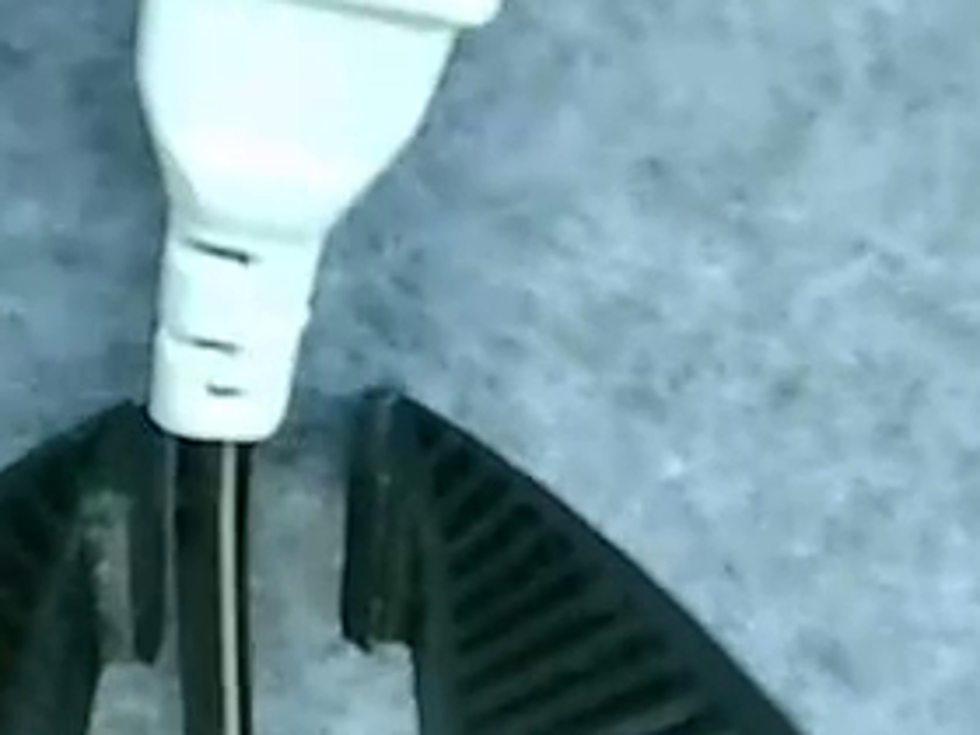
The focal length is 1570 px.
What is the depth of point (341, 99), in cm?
9.7
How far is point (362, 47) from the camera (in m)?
0.10
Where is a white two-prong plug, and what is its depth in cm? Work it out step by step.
Position in the image: (309, 8)
Endpoints: (138, 53), (456, 32)
Span in pixels = sqrt((456 - 138)^2 + (53 - 32)^2) = 319 px
True span ≈ 2.0 cm
Distance = focal length * true span / span in pixels = 1570 * 2.0 / 319 = 9.8 cm
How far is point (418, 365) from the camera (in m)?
0.12
